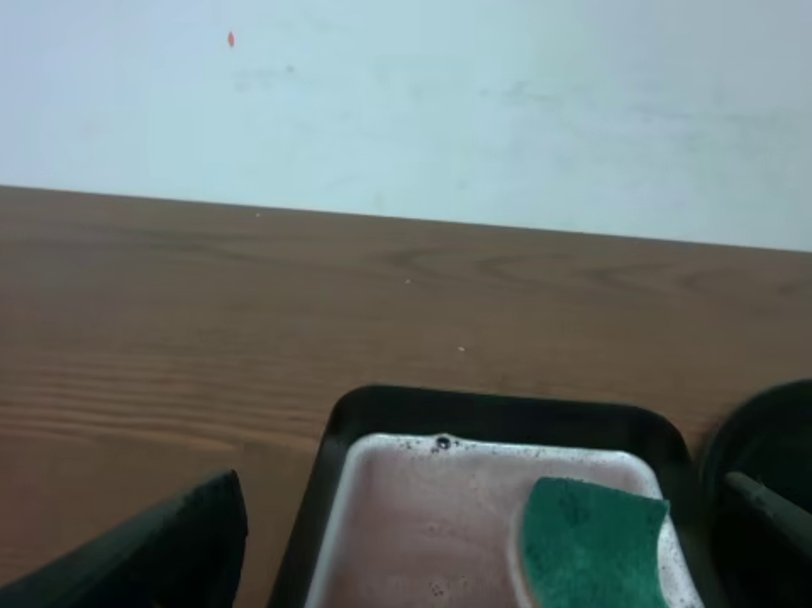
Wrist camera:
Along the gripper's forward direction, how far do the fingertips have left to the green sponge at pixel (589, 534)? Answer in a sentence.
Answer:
In the gripper's forward direction, the gap from the tips to the green sponge at pixel (589, 534) measures 4.1 in.
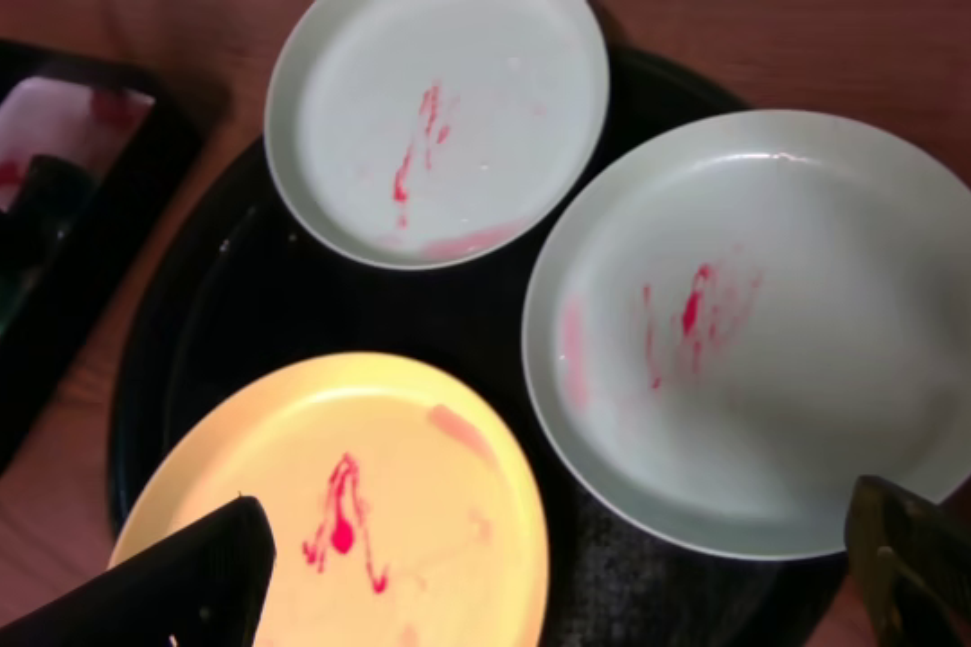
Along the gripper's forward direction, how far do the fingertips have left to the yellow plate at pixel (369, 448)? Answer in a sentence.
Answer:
In the gripper's forward direction, the gap from the tips to the yellow plate at pixel (369, 448) measures 5.7 in.
